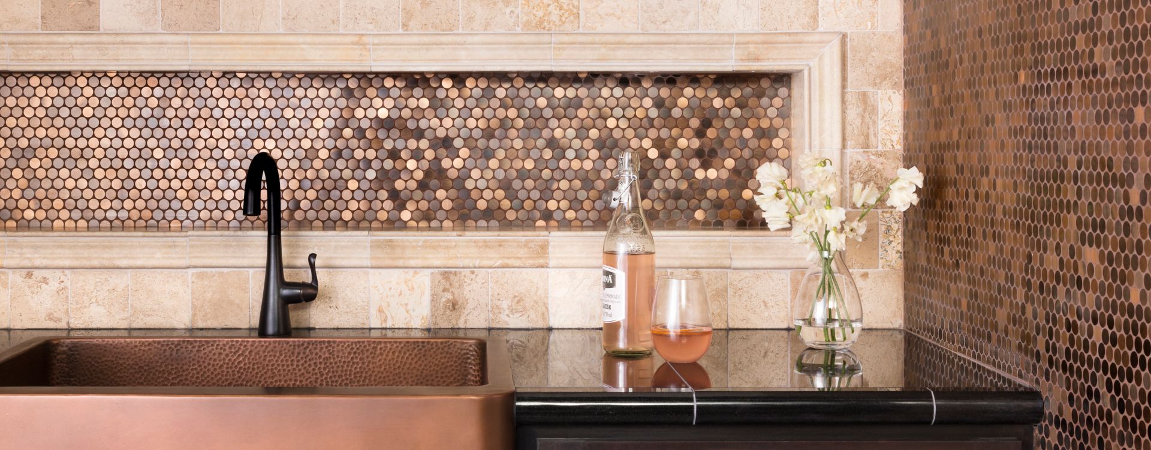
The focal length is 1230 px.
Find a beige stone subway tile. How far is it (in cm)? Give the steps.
Location: (289, 244)
Edge pixels: (187, 251), (367, 251)
Apparent span = 367 - 187 = 180 px
True span ≈ 31.3 cm
Distance from the camera = focal length · true span / apparent span = 1230 · 31.3 / 180 = 213.9 cm
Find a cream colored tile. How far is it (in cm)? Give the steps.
Location: (458, 253)
Edge pixels: (373, 253), (546, 253)
Apparent span = 546 - 373 = 173 px
True span ≈ 30.2 cm
Distance from the camera = focal length · true span / apparent span = 1230 · 30.2 / 173 = 214.7 cm
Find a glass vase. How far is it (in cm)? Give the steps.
Location: (828, 305)
Edge pixels: (828, 252), (828, 349)
Apparent span = 349 - 252 = 97 px
True span ≈ 15.1 cm
Distance from the camera = focal length · true span / apparent span = 1230 · 15.1 / 97 = 191.5 cm
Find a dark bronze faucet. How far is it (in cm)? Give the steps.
Location: (274, 263)
Edge pixels: (260, 154), (288, 334)
Apparent span = √((288 - 260)² + (334 - 154)²) = 182 px
True span ≈ 30.0 cm
Distance from the camera = focal length · true span / apparent span = 1230 · 30.0 / 182 = 202.7 cm
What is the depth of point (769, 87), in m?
2.239
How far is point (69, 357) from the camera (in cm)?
201.1
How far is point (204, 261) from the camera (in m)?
2.141
